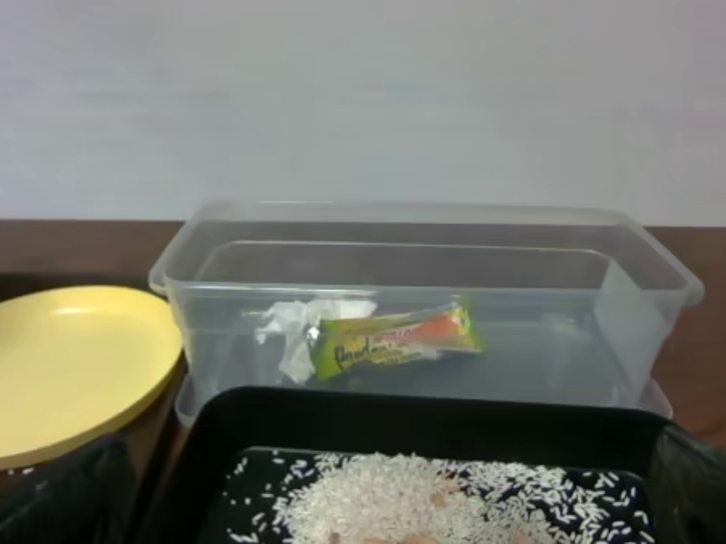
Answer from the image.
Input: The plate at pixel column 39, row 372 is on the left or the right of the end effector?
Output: left
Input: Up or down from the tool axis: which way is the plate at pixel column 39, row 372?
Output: down
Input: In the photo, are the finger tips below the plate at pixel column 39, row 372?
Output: yes
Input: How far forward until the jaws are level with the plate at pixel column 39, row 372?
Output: approx. 0.236 meters
